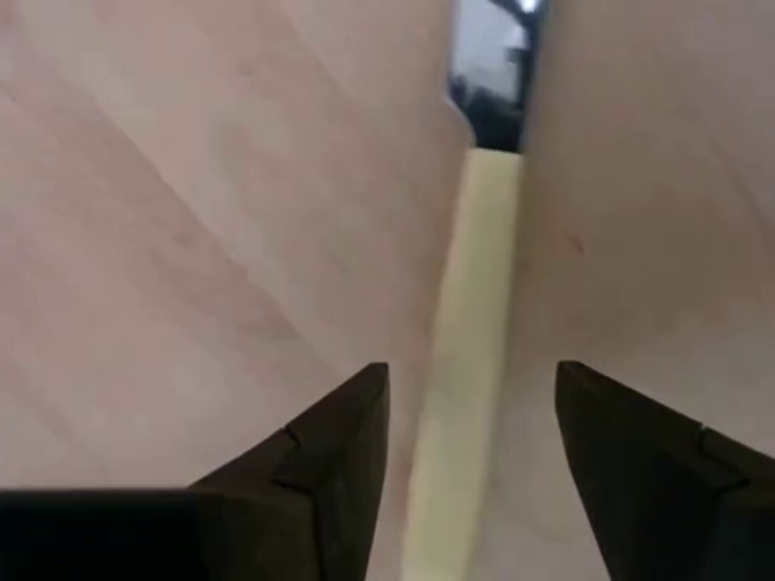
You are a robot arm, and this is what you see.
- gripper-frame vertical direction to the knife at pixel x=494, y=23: up
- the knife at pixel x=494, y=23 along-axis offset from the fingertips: 6 millimeters
